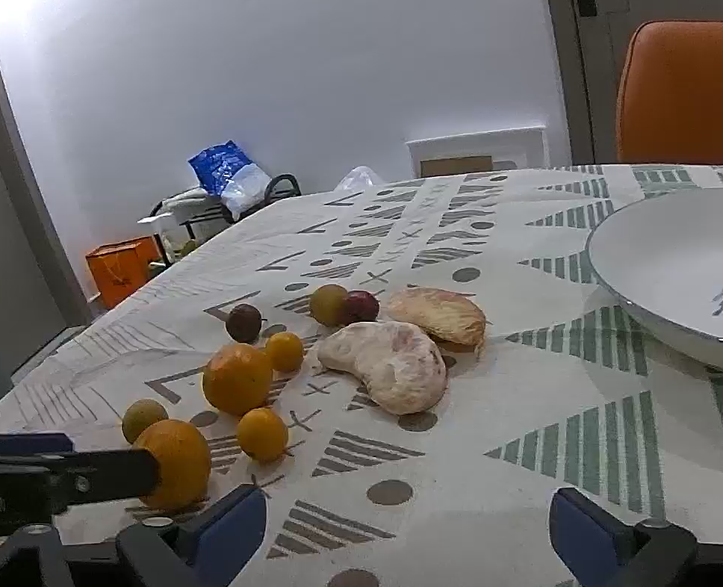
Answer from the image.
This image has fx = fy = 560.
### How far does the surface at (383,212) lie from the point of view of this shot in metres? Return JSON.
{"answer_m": 0.55}

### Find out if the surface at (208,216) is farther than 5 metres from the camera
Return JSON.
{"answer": false}

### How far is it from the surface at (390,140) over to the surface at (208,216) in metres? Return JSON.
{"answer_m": 0.78}

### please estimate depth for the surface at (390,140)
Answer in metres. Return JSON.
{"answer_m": 1.90}

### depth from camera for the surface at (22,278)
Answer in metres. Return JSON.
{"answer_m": 2.50}

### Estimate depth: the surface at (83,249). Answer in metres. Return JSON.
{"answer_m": 2.72}

